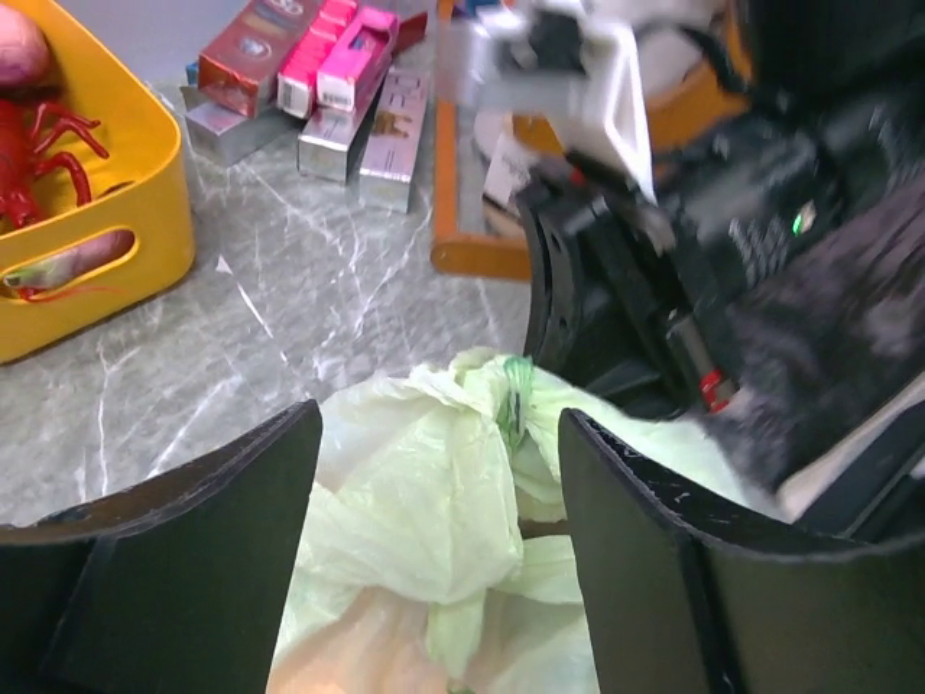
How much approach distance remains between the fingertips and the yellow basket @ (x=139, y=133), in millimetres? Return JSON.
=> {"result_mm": 332}
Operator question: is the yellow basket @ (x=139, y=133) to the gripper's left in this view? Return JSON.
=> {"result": true}
